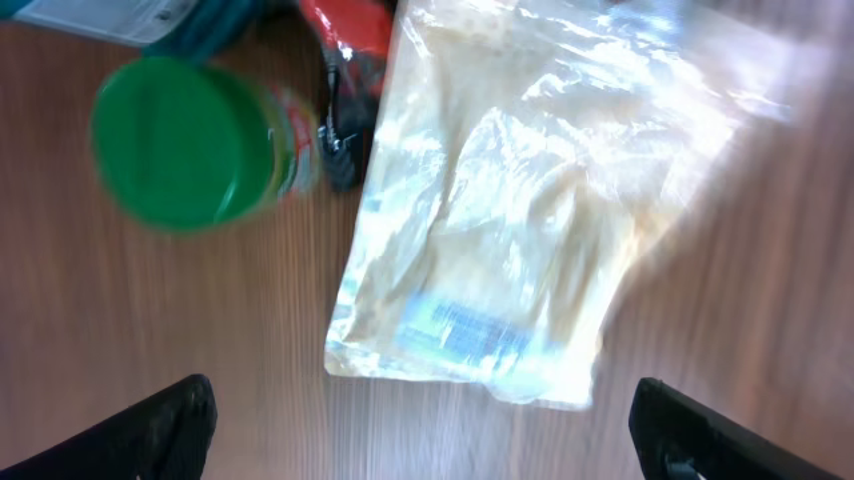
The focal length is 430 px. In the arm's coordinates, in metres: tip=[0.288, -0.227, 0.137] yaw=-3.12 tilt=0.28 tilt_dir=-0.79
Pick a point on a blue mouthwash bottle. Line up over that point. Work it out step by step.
Blue mouthwash bottle: pixel (184, 28)
Where the gripper would land: (475, 244)
Gap right in the picture ≈ -0.158 m
Gap up in the picture ≈ 0.111 m
Picture right, in the arm's axes = (cos(yaw), sin(yaw)) = (cos(-3.12), sin(-3.12)) = (-1.000, -0.022)
Picture up, in the arm's axes = (-sin(yaw), cos(yaw)) = (0.022, -1.000)
Move = gap right · picture right + gap up · picture up = -0.158 · (-1.000, -0.022) + 0.111 · (0.022, -1.000) = (0.160, -0.108) m
New position = tip + move = (0.288, -0.227) + (0.160, -0.108) = (0.448, -0.335) m
Length of the move = √(0.160² + (-0.108)²) = 0.193 m
Lined up to begin with (within 0.02 m)? 0.193 ≥ 0.02, so no
